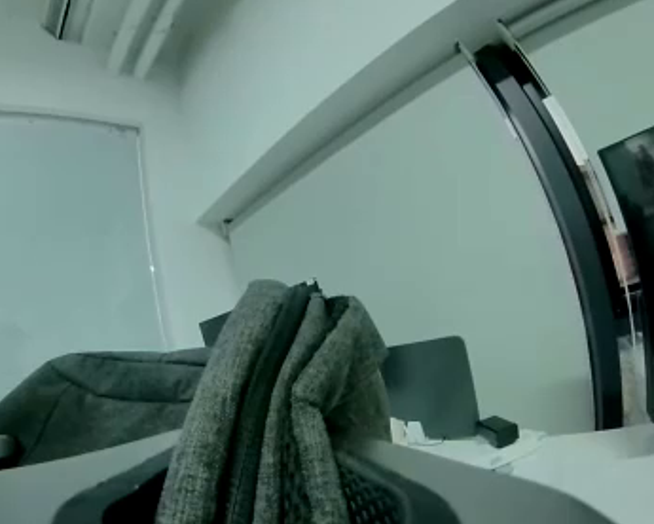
[request] Which is nearer in depth, the spot at (249, 27) or the spot at (503, 331)?
[reply] The closer one is the spot at (503, 331).
[request] What distance separates the spot at (127, 46) from the camera?
[reply] Somewhere near 115.0 centimetres.
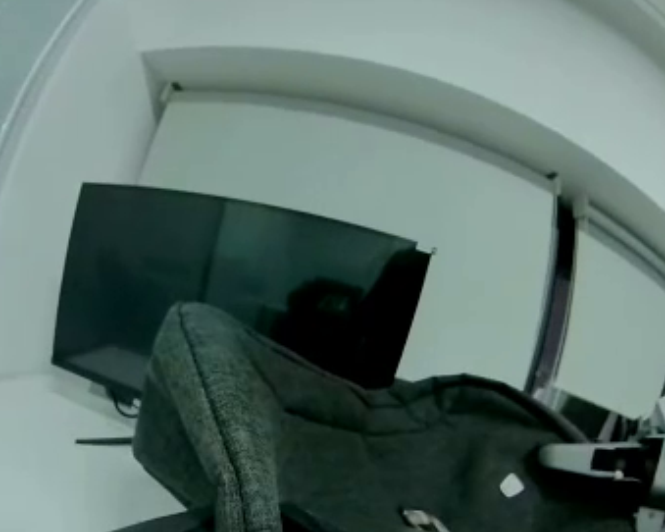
[request] Which is nearer in depth, the spot at (412, 161) or the spot at (93, 529)?
[reply] The closer one is the spot at (93, 529).
[request] What distance separates the spot at (0, 466) from the camera?
[reply] Somewhere near 17.4 centimetres.
